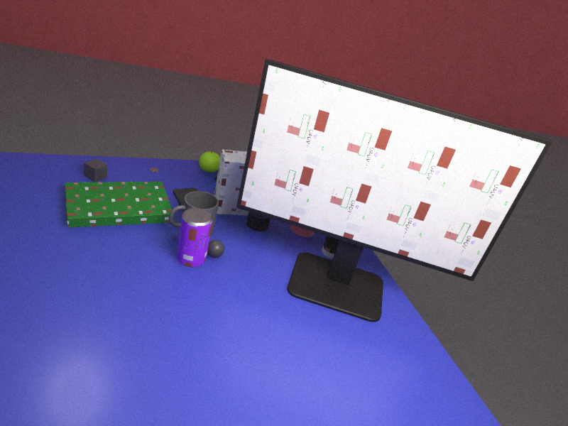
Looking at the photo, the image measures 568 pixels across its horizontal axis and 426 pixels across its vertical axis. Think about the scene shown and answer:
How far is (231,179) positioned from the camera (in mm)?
1207

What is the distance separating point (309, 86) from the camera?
0.891 meters

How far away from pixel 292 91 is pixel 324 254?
46.5 cm

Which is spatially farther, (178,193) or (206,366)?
(178,193)

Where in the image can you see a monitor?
(378, 181)

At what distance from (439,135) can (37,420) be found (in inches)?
32.37

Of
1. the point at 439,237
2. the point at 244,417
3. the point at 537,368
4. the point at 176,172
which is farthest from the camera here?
the point at 537,368

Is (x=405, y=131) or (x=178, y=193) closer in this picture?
(x=405, y=131)

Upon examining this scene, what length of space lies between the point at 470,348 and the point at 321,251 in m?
1.145

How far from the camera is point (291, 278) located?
3.563 ft

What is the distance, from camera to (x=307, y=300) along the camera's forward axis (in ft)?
3.425

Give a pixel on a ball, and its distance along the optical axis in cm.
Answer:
(215, 248), 107.7 cm

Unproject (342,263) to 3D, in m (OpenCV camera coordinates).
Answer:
(0.135, 0.116, 1.084)

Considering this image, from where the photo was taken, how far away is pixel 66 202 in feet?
3.652

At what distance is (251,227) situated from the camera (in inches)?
48.47

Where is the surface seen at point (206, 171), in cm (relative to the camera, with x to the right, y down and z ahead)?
(-23.5, -12.5, 141.8)

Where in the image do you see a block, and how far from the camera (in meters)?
(95, 170), 1.240 meters

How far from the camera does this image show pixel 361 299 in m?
1.077

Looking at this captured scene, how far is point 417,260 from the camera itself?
1.027m

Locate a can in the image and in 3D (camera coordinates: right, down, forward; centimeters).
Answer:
[194,237], at (-19.3, 5.3, 101.0)

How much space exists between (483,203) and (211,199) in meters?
0.624
